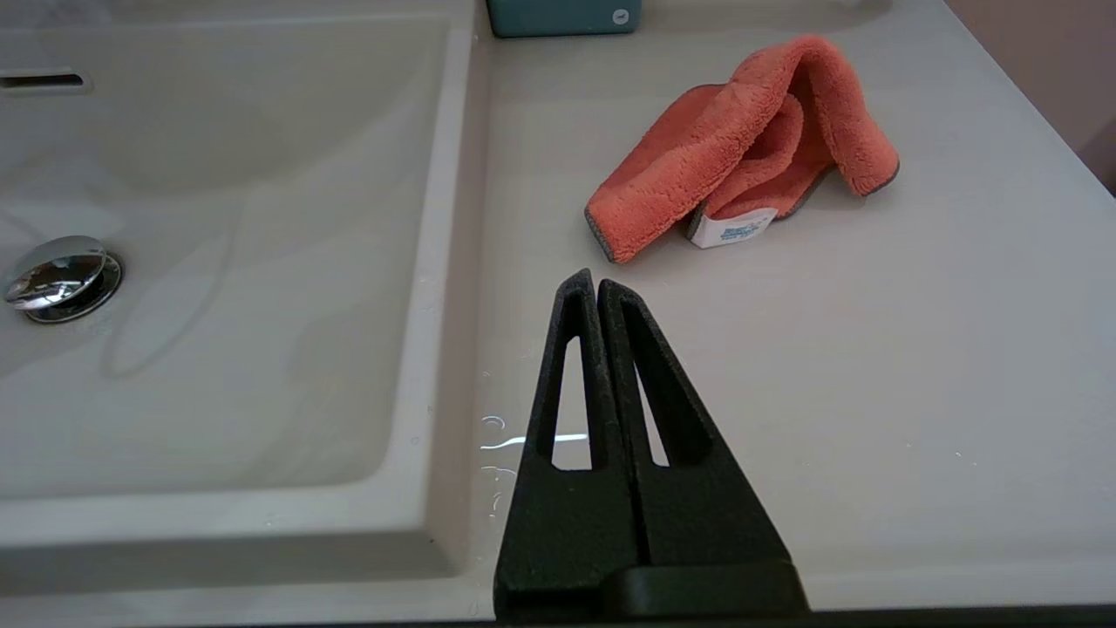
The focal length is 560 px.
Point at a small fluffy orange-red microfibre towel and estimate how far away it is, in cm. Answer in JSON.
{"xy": [742, 145], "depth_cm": 27.9}
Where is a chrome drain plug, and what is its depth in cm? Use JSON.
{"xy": [64, 277], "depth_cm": 36.4}
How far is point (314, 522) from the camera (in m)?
0.18
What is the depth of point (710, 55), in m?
0.44
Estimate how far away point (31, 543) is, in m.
0.18
